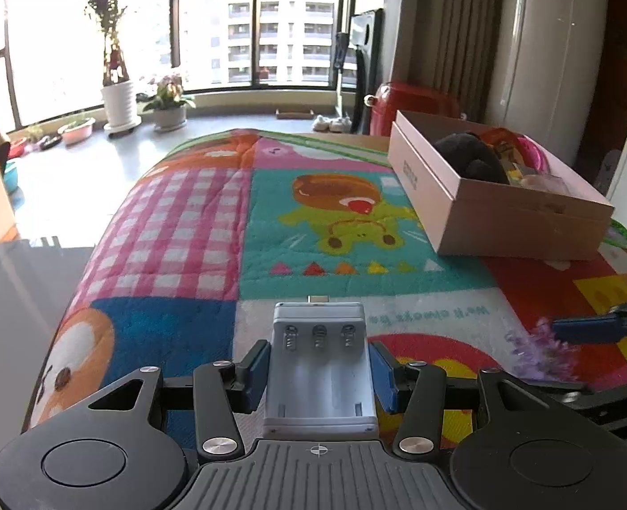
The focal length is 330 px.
Estimate the distance from the camera to pixel <116, 265>.
8.6 inches
Estimate the distance from the camera to pixel <49, 136>.
89.9 inches
Estimate the distance from the camera to pixel <267, 31>.
93.5 inches
Estimate the distance from the camera to pixel <586, 260>.
10.2 inches
Estimate the distance from the camera to pixel <236, 184>.
12.8 inches
Estimate the distance from the camera to pixel <124, 275>.
8.3 inches
Say the depth of pixel <428, 271>.
9.4 inches
